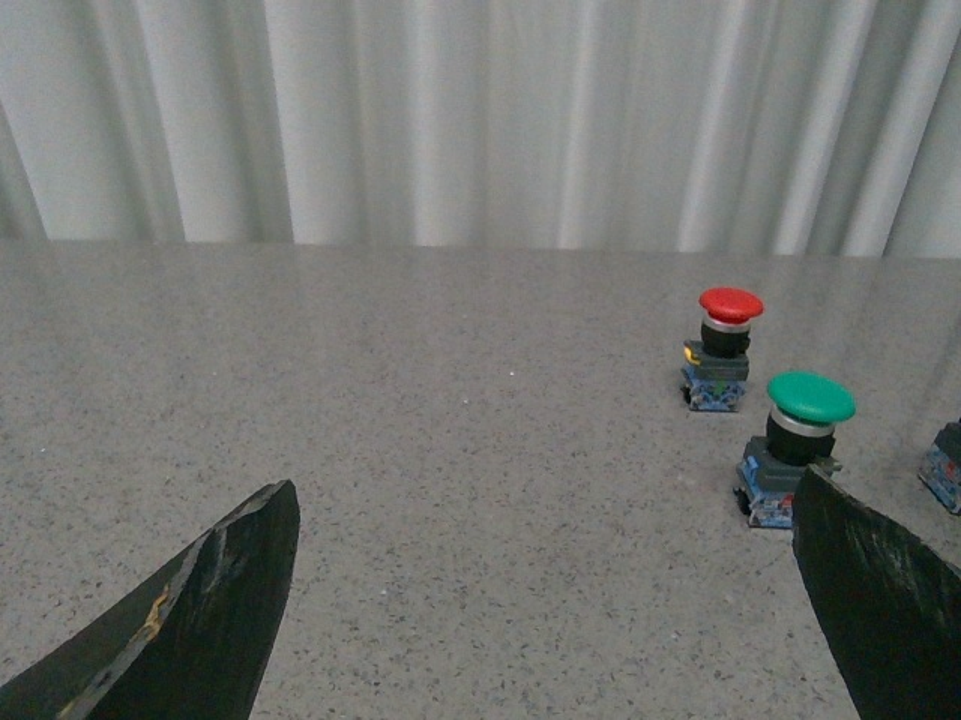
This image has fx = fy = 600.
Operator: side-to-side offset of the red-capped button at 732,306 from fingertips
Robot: right: 14.2 centimeters
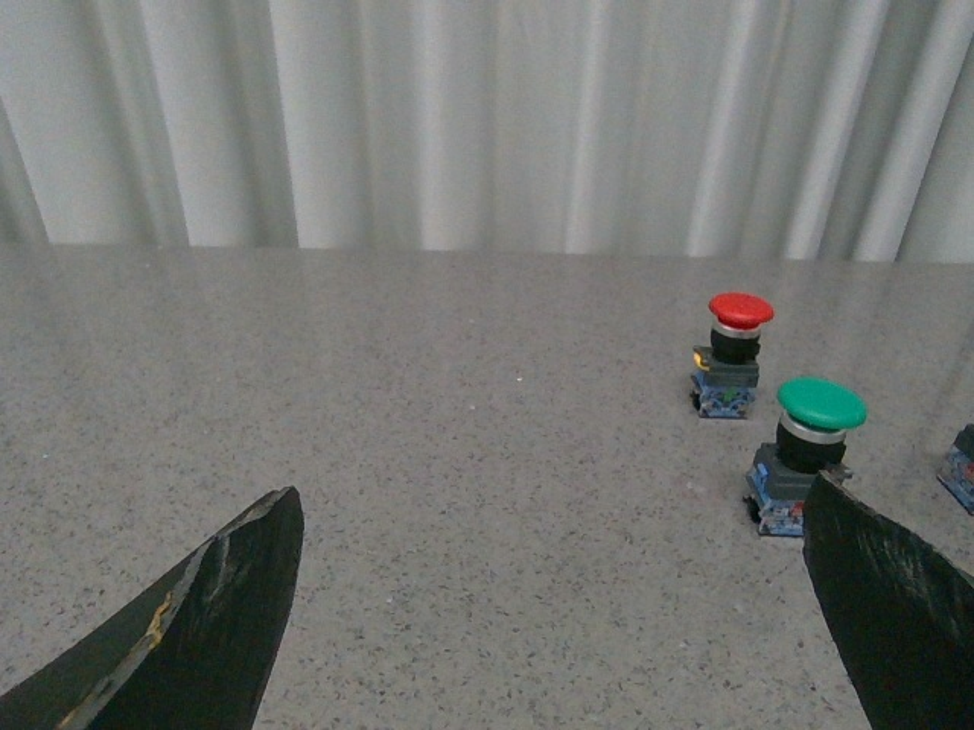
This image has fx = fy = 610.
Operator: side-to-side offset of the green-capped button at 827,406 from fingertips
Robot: right: 14.9 centimeters
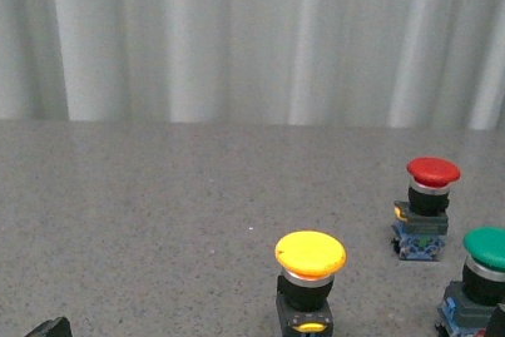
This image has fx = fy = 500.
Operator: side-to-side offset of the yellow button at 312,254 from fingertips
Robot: right: 3.8 centimeters
